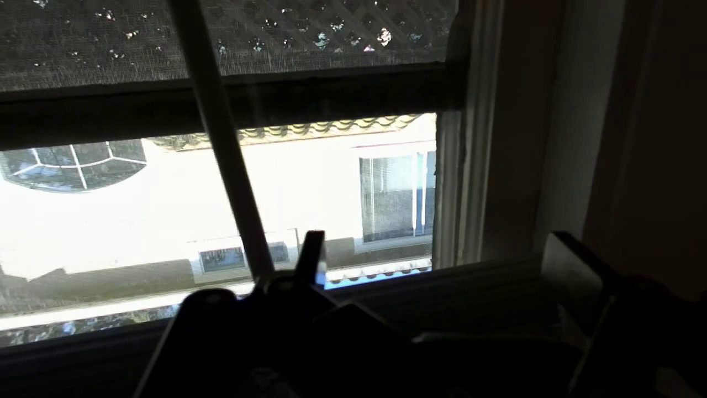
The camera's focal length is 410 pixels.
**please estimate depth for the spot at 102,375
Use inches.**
The depth is 7.6in.

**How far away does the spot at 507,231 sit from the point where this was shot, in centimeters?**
28.0cm, roughly.

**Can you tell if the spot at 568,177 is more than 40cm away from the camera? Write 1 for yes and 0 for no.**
0

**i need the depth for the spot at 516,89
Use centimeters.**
Estimated at 24.3cm.

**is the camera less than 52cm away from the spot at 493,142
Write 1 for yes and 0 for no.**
1

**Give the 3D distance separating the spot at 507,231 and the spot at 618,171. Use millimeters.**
Looks like 79mm.

